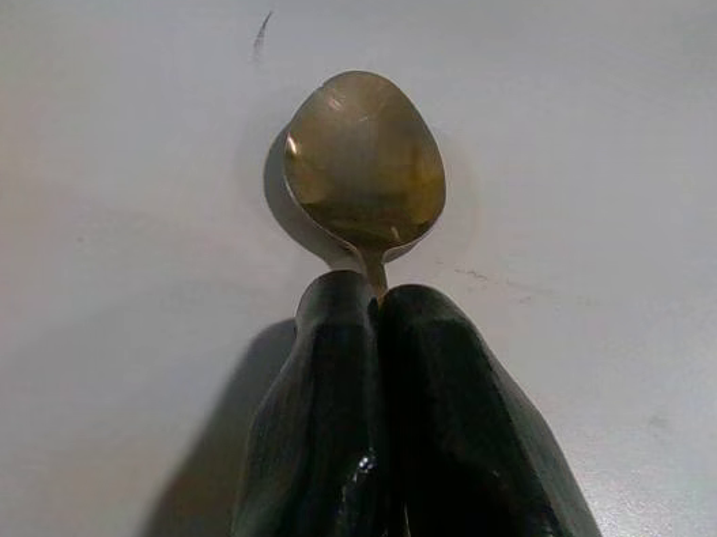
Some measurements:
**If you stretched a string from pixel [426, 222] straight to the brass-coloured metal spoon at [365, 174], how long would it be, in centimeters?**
Approximately 1.7 centimeters.

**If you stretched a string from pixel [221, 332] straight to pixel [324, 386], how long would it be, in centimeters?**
Approximately 4.9 centimeters.

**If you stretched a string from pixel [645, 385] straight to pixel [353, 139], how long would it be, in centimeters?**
Approximately 8.0 centimeters.

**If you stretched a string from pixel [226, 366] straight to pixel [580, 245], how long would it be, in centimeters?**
Approximately 8.5 centimeters.

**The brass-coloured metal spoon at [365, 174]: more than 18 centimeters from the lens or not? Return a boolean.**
false

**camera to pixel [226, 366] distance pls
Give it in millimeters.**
Somewhere near 104 millimeters.

